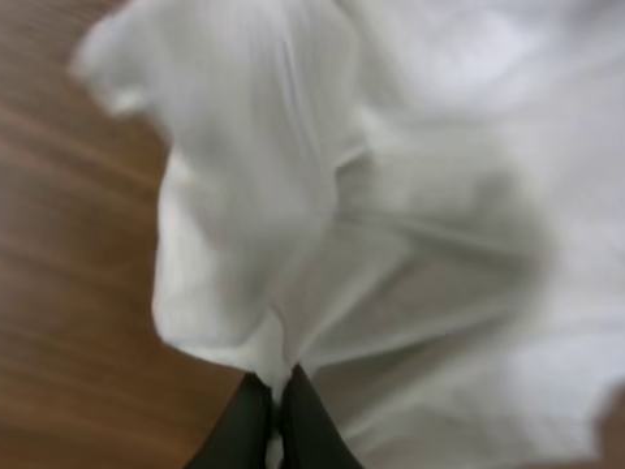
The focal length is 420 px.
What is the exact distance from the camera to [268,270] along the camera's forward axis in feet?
0.424

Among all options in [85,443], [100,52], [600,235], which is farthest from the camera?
[600,235]

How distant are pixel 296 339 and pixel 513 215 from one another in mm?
83

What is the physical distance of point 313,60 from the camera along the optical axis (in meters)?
0.114

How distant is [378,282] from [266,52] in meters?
0.078

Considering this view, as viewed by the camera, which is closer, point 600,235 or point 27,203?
point 27,203

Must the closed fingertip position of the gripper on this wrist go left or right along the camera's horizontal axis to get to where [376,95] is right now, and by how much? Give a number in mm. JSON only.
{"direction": "right", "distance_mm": 27}

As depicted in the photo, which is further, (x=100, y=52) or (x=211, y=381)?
(x=211, y=381)

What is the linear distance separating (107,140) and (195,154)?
0.075ft

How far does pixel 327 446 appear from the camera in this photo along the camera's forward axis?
0.198ft

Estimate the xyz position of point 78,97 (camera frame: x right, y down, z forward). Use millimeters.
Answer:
(-58, -34, 101)

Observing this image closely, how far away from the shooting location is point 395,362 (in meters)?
0.151

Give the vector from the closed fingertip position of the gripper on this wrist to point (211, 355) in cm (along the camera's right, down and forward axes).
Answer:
(-2.4, 0.5, 3.8)

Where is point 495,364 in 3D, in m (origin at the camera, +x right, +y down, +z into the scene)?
(0.070, 0.050, 0.167)

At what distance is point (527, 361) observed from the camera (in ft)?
0.563

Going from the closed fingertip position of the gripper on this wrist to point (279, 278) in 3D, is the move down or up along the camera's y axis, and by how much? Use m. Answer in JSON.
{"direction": "up", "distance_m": 0.020}

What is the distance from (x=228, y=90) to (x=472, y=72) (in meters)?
0.070

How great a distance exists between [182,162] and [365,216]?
2.26 inches

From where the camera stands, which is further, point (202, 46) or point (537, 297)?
point (537, 297)

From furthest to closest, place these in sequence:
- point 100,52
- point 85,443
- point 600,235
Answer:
point 600,235, point 85,443, point 100,52

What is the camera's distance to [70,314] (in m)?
0.117

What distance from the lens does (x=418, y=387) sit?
15.8cm

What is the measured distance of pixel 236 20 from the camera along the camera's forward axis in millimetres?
106

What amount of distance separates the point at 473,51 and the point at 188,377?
0.130 metres

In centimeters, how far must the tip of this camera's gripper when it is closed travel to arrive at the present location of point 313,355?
4.8

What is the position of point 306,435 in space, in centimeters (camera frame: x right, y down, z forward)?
(-0.1, 3.0, 6.3)

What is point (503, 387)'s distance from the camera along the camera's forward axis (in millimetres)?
172
